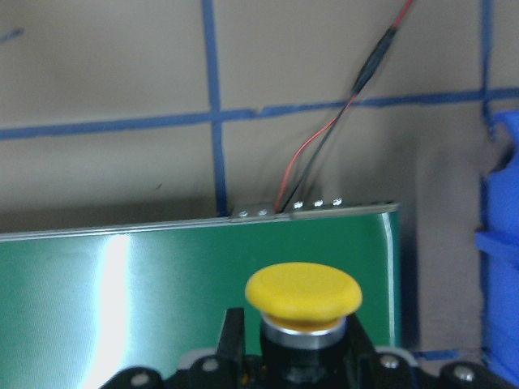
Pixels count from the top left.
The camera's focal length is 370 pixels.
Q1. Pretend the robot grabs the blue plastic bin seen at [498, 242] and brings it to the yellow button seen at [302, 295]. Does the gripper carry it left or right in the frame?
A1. Left.

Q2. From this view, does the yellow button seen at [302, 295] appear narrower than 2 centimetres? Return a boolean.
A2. False

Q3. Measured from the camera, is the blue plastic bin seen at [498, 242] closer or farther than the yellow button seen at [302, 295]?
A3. Farther.

